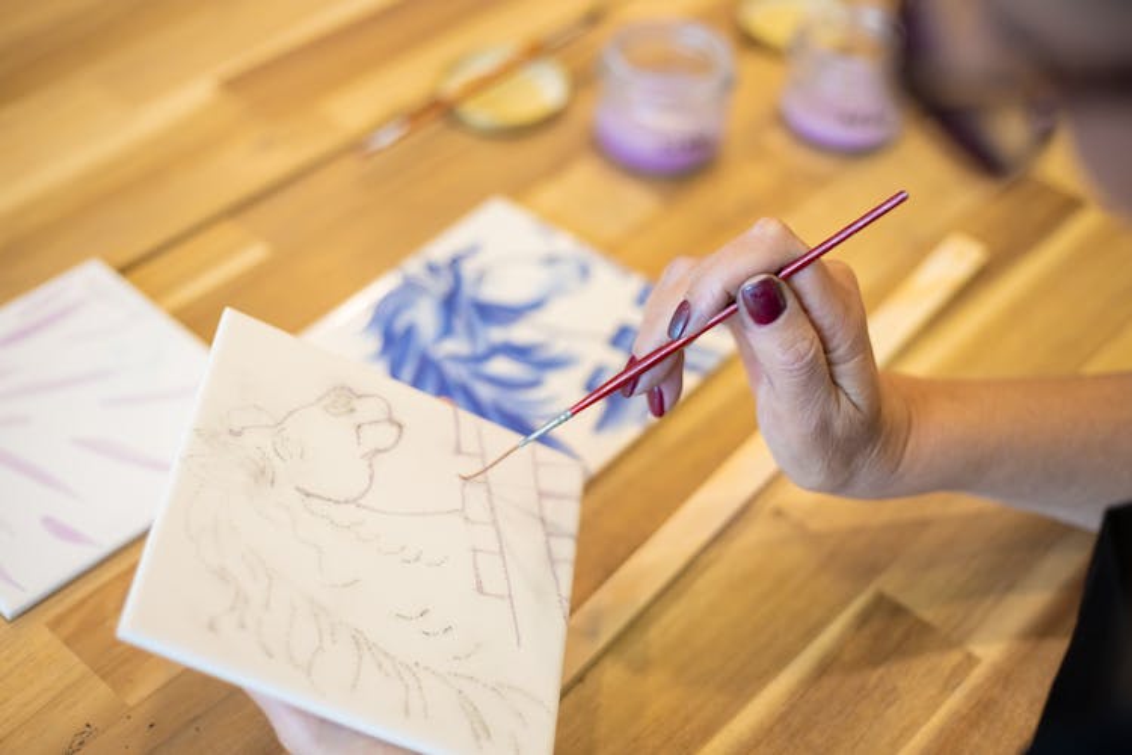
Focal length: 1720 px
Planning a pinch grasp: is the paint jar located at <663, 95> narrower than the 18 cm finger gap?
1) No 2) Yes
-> 2) Yes
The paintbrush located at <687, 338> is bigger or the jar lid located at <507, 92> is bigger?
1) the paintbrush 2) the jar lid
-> 1) the paintbrush
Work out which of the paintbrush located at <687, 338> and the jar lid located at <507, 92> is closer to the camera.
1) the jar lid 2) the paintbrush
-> 2) the paintbrush
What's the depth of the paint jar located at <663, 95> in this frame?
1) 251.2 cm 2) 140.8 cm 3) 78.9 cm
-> 3) 78.9 cm
